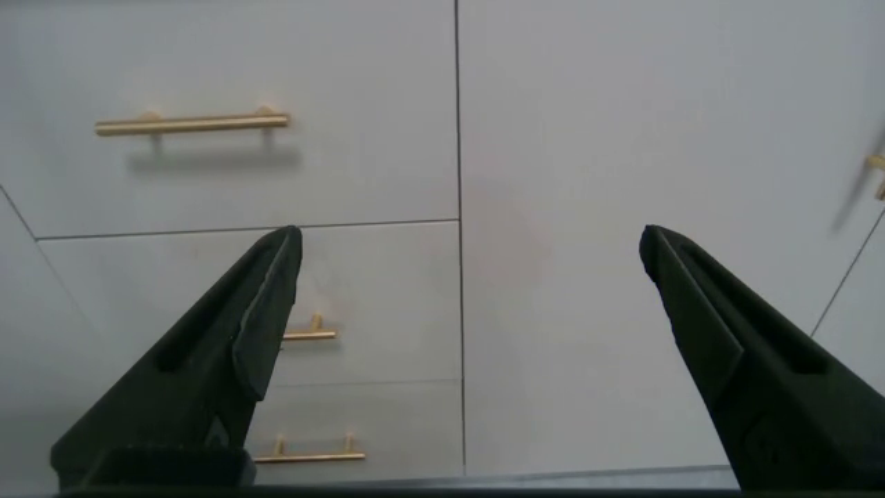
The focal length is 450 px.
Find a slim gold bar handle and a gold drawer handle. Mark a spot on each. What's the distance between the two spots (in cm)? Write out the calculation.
Slim gold bar handle: at (318, 332), depth ~ 46.8 cm
Gold drawer handle: at (148, 125), depth ~ 32.7 cm
Offset in the image plane ~ 19.9 cm
Depth offset = 46.8 - 32.7 = 14.1 cm
Total distance = sqrt(offset in the image plane**2 + depth offset**2) = sqrt(19.9**2 + 14.1**2) = 24.4 cm
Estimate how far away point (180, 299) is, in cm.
45.8
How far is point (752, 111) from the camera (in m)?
0.37
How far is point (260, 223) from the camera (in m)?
0.41
